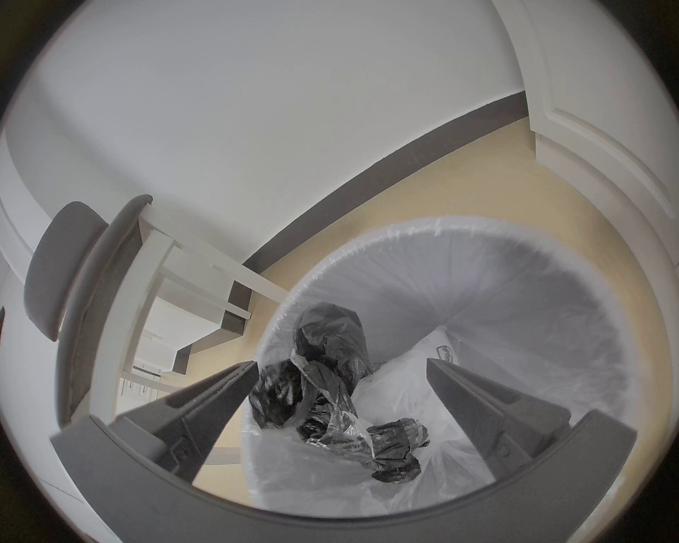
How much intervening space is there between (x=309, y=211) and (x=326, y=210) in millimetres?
57

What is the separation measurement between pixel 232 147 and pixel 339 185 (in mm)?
335

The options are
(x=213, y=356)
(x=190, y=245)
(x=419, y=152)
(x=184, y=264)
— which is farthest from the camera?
(x=213, y=356)

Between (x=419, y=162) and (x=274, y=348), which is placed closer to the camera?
(x=274, y=348)

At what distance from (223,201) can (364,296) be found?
610mm

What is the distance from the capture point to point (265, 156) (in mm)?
437

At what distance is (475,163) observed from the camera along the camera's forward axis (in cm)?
37.7

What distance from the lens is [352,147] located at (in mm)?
445

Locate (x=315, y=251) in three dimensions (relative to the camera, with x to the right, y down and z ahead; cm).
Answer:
(-8.4, -7.0, 61.4)

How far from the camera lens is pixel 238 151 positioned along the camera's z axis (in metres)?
0.41

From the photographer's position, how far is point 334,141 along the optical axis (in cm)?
43.0

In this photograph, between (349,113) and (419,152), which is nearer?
(349,113)

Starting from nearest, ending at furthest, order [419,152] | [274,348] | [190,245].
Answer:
[274,348], [190,245], [419,152]

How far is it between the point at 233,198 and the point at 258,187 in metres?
0.10

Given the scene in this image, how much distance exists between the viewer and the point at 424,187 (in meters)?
0.45

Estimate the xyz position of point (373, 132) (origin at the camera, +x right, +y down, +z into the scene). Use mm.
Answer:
(89, -377, 415)

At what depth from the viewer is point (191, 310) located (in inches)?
20.15

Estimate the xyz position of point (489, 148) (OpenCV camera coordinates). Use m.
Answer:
(0.424, -0.351, 0.364)

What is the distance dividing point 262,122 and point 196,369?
1.20m

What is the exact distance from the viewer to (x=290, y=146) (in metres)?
0.43

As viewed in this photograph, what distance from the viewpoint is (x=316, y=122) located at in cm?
38.6

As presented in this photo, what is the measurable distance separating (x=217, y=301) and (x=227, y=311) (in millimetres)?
64
